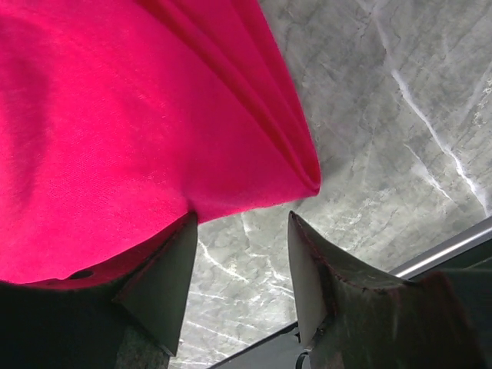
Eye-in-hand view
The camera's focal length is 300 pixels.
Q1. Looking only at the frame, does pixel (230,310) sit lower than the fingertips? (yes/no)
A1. Yes.

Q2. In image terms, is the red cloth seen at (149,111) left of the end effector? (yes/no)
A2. Yes.

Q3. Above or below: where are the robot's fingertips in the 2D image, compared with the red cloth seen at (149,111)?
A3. Below.

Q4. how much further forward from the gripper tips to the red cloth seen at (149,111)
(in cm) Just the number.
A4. 0.6

